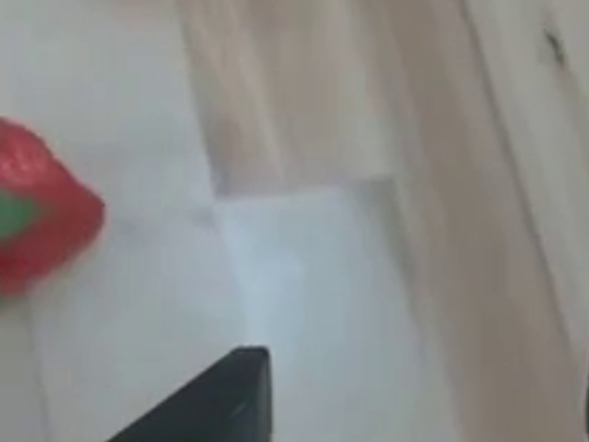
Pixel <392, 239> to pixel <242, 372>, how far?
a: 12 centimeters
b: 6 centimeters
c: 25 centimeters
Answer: a
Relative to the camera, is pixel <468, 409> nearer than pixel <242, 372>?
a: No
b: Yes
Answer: a
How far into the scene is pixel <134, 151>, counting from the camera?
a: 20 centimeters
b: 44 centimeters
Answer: a
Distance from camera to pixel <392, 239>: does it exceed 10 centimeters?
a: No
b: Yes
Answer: b
